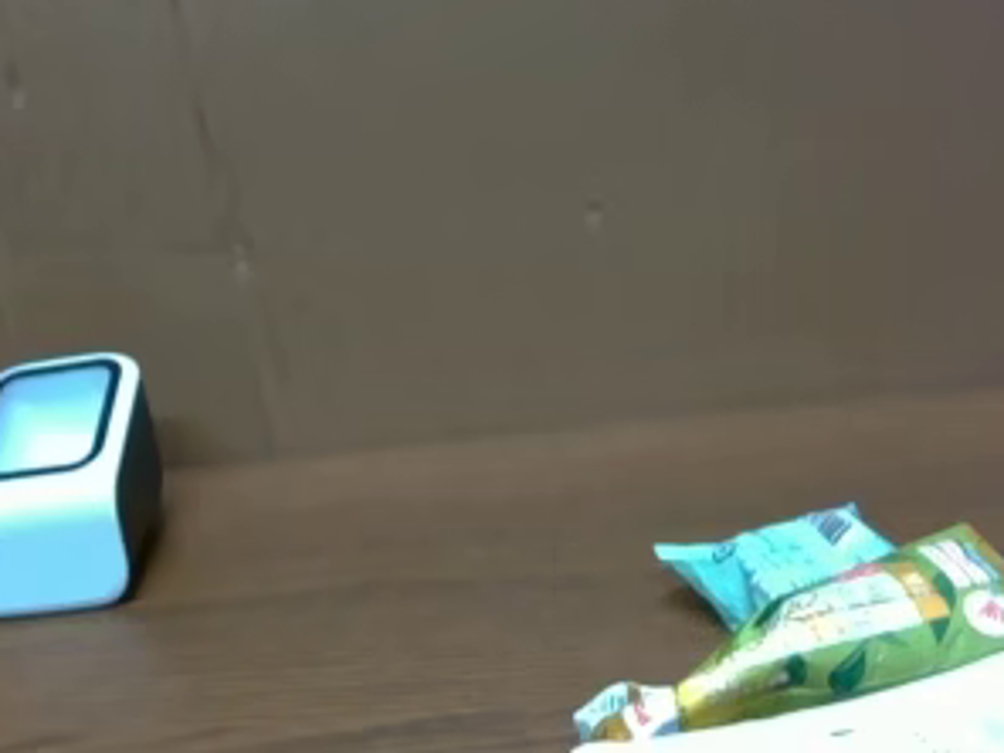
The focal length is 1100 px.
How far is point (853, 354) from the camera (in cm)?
58.0
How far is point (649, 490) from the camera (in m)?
0.532
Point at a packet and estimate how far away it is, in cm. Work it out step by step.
Position in the image: (788, 554)
Edges: (694, 586), (890, 544)
Size in the image = sqrt((890 - 694)^2 + (586 - 544)^2) = 200 px
Real size: about 7.3 cm
Depth = focal length * real size / size in the image = 1100 * 7.3 / 200 = 40.1 cm
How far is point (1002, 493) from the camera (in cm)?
47.1
